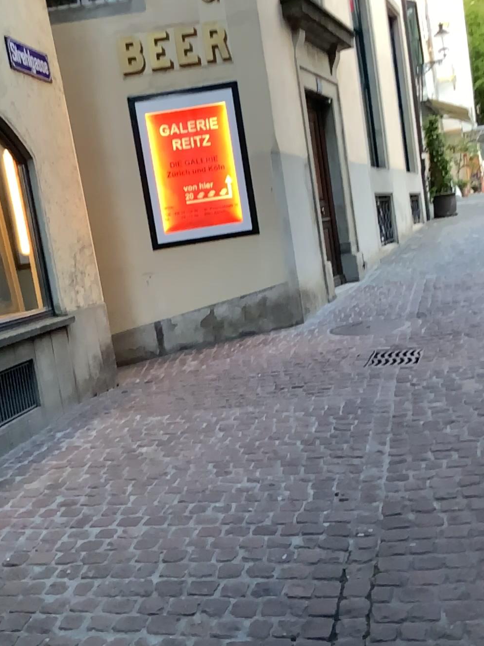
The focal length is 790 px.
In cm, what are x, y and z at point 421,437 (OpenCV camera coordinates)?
(90, 57, 394)

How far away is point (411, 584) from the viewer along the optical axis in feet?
8.35

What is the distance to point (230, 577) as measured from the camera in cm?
273

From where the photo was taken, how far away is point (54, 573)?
2.91 metres

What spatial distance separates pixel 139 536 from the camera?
10.3 feet

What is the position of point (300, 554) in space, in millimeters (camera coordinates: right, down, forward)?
(212, 835, 2844)

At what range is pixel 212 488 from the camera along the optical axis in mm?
3590

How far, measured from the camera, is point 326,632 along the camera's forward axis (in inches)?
92.4

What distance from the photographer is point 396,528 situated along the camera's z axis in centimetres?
296

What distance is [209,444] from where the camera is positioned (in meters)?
4.25

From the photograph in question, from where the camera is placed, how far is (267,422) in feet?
14.9
